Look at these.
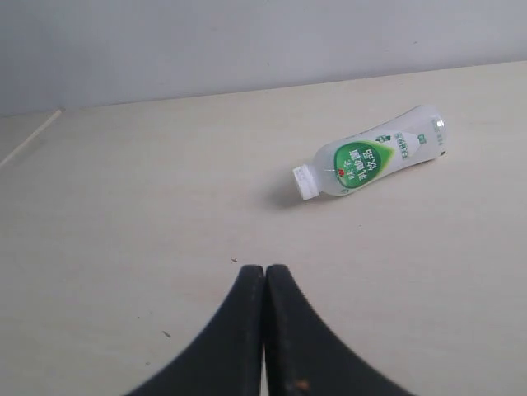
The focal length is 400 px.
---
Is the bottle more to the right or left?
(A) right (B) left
A
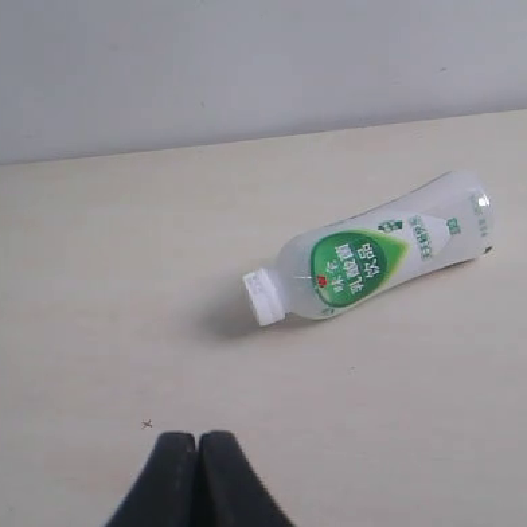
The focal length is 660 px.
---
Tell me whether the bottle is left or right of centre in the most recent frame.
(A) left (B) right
B
